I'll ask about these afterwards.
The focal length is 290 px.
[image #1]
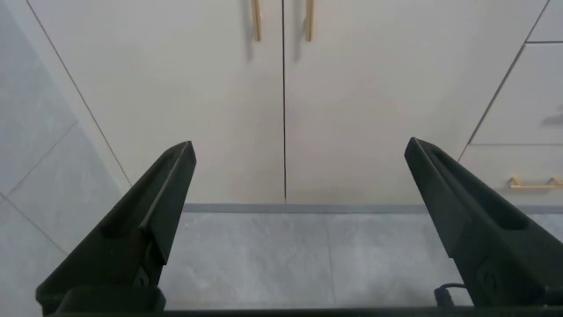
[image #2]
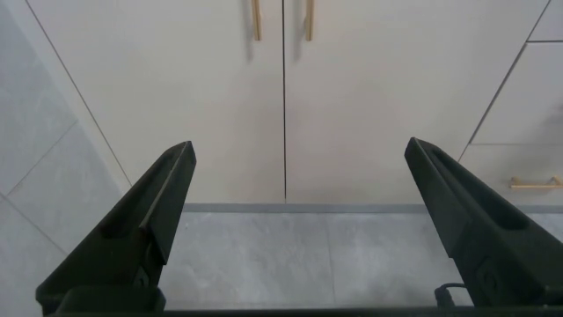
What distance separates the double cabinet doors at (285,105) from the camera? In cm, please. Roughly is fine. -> 57
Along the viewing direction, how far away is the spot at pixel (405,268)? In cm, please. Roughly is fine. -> 75
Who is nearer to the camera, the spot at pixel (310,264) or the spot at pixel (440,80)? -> spot at pixel (440,80)
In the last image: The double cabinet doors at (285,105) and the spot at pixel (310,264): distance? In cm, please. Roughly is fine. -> 44
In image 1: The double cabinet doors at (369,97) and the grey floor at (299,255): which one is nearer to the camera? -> double cabinet doors
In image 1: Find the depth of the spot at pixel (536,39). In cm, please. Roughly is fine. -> 47
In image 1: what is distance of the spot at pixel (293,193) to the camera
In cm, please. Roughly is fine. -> 76
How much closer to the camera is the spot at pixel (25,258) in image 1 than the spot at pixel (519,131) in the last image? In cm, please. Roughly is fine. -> 10
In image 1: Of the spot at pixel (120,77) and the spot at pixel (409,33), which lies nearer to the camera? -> spot at pixel (409,33)
